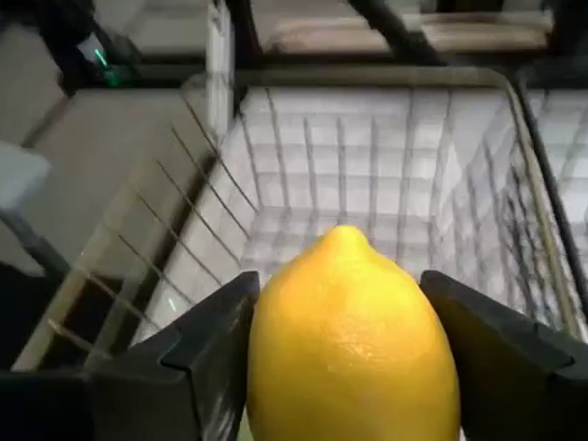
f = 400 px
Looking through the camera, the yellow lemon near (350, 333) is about 78 mm away.
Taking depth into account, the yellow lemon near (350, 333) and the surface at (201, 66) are 464 mm apart.
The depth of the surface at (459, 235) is 313 mm.
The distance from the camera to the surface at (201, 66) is 476 mm.
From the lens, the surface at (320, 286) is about 86 mm away.
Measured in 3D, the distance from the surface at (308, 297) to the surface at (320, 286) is 4 mm.
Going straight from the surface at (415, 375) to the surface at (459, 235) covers 261 mm.
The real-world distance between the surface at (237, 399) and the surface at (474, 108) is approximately 402 mm.
